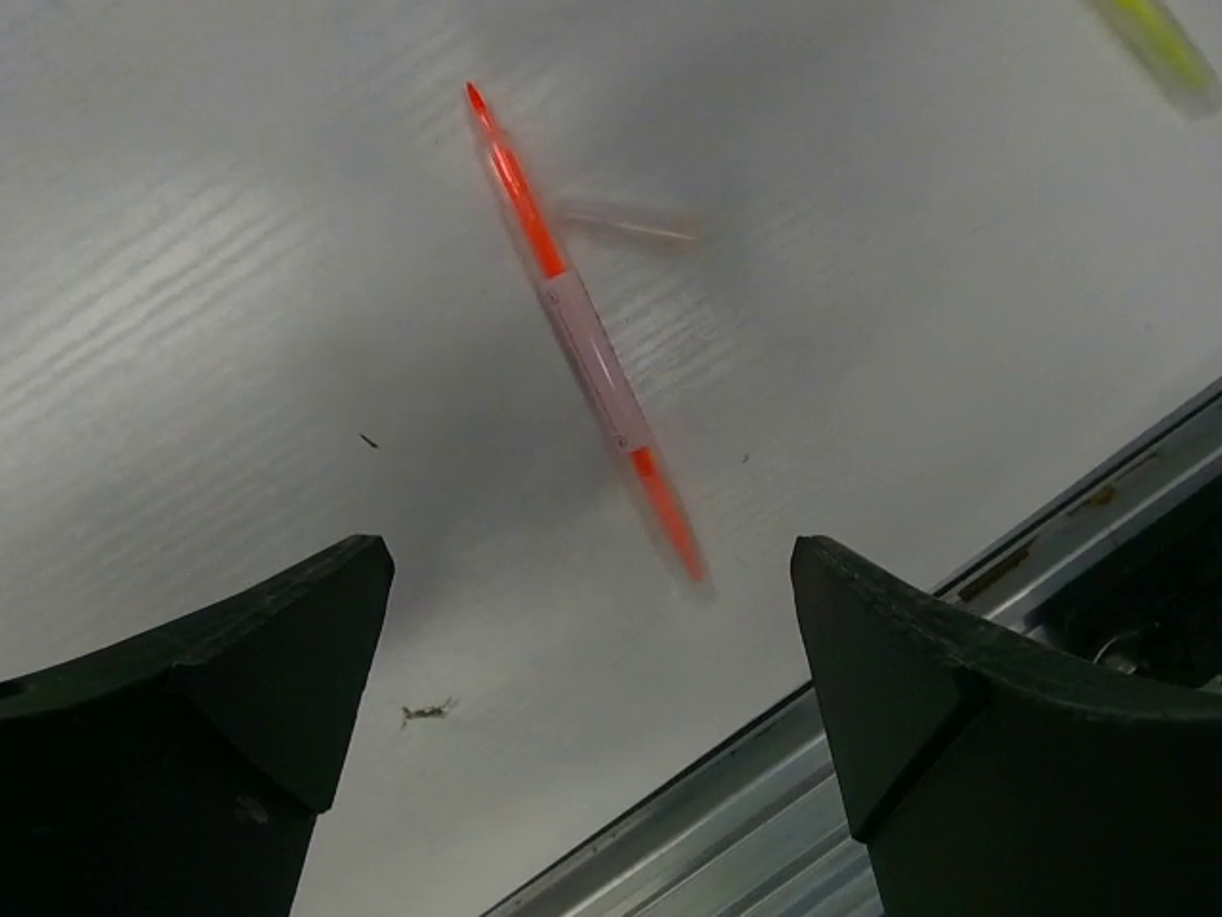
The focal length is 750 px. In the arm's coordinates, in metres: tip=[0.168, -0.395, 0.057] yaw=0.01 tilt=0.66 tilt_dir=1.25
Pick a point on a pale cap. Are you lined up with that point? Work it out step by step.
Pale cap: pixel (631, 224)
Where the gripper would land if it went straight down: (547, 481)
Gap right in the picture: about 0.023 m
Gap up in the picture: about 0.064 m
Picture right, in the arm's axes = (cos(yaw), sin(yaw)) = (cos(0.01), sin(0.01)) = (1.000, 0.010)
Picture up, in the arm's axes = (-sin(yaw), cos(yaw)) = (-0.010, 1.000)
Move = gap right * picture right + gap up * picture up = 0.023 * (1.000, 0.010) + 0.064 * (-0.010, 1.000) = (0.022, 0.064) m
Target = tip + move = (0.168, -0.395) + (0.022, 0.064) = (0.190, -0.331) m
Length of the move = sqrt(0.022^2 + 0.064^2) = 0.068 m
Lined up (within 0.02 m)? 0.068 >= 0.02, so no
